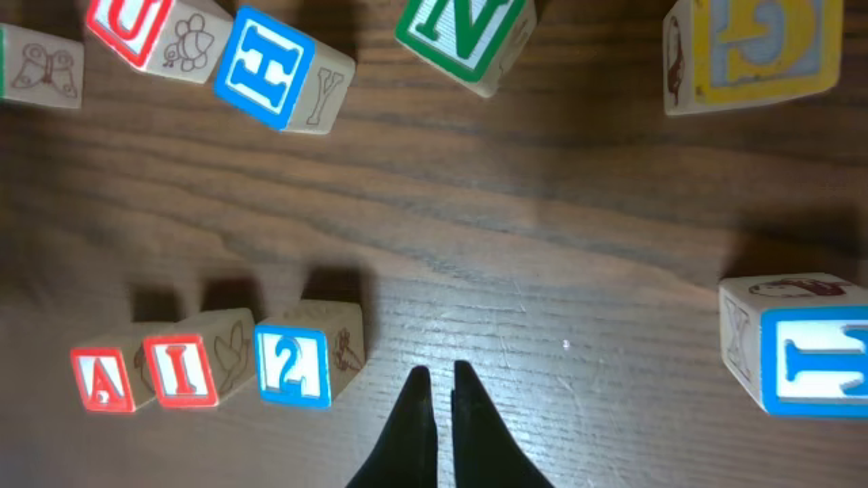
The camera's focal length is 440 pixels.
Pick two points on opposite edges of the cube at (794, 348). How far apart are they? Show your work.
Real span ≈ 4.0 cm
Endpoints: (794, 275), (794, 415)
Span in the image = 415 - 275 = 140 px
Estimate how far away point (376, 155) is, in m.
0.166
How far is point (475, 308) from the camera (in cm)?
16.7
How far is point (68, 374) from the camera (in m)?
0.235
